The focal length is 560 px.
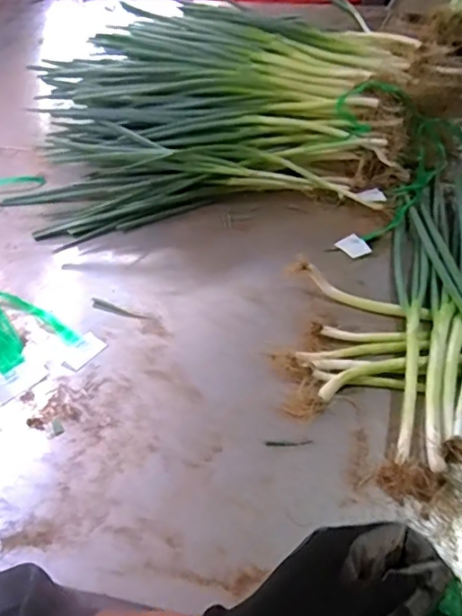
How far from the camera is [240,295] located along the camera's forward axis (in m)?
0.894

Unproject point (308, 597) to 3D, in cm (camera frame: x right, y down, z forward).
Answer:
(4.0, 14.8, 28.2)

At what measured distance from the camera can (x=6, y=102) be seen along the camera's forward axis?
1416mm

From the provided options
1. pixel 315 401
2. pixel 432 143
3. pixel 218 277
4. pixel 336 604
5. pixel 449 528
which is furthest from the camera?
pixel 432 143

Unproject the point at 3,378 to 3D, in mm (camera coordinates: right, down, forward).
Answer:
(-328, 101, 804)

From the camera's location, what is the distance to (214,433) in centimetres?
72.7

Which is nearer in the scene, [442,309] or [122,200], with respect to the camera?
[442,309]

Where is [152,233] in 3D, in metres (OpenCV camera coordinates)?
(-0.140, -0.133, 0.996)

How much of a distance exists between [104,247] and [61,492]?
1.422 feet

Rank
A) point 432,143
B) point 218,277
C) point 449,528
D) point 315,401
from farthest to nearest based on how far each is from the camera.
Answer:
1. point 432,143
2. point 218,277
3. point 315,401
4. point 449,528

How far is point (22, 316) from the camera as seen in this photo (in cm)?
88.9

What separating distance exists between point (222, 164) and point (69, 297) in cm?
34.8

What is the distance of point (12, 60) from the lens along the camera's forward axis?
1.509m

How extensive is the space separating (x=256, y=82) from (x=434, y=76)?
326 mm

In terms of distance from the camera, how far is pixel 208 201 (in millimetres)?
1009

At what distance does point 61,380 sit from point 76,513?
197mm

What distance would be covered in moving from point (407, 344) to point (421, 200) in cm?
33.0

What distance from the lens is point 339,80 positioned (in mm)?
999

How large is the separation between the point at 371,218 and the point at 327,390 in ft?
1.212

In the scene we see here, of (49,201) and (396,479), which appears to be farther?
(49,201)

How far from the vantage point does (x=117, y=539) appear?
2.171 ft

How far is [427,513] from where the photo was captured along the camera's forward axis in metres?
0.641

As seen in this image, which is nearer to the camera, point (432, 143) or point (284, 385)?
point (284, 385)
